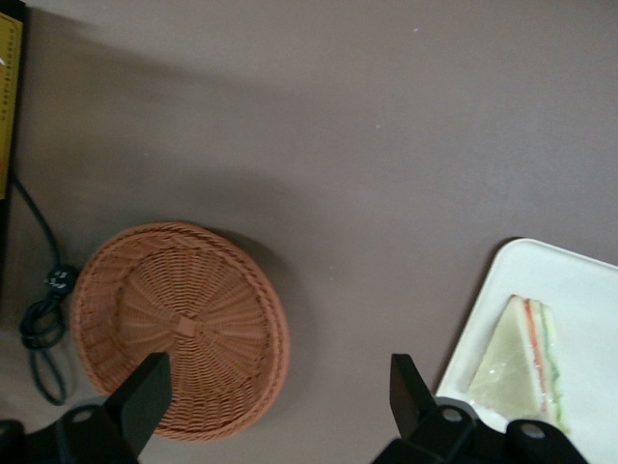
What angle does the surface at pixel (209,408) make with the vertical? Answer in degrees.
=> Roughly 45 deg
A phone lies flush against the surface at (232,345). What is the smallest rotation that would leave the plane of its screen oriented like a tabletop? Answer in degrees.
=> Roughly 2 deg
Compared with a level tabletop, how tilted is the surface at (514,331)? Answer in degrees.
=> Roughly 3 deg
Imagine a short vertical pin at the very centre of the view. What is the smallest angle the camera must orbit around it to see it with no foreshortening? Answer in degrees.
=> Roughly 78 deg
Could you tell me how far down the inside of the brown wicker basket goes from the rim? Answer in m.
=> Roughly 0.047 meters
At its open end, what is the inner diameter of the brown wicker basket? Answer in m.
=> Roughly 0.269 meters
